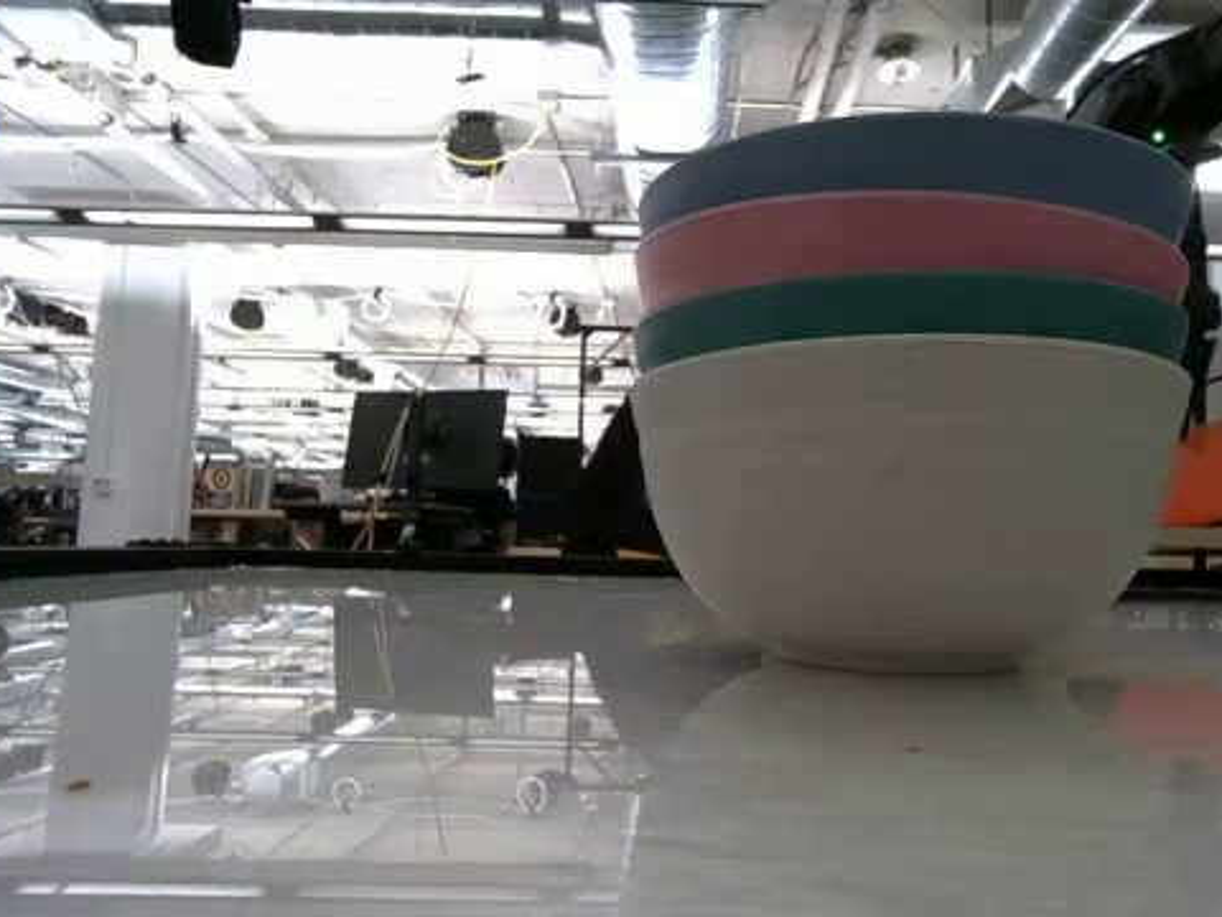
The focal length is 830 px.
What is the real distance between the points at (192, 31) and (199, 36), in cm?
0.4
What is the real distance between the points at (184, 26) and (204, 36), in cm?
1.0
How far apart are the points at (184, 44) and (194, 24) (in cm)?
1.4
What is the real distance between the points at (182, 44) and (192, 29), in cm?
1.3
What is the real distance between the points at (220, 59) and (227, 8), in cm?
2.6
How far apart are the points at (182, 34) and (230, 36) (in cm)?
2.3
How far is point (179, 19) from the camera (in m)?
0.417
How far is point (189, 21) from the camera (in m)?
0.415
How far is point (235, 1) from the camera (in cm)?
46.0
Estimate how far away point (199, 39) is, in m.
0.420
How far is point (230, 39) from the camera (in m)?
0.424
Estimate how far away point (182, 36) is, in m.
0.421
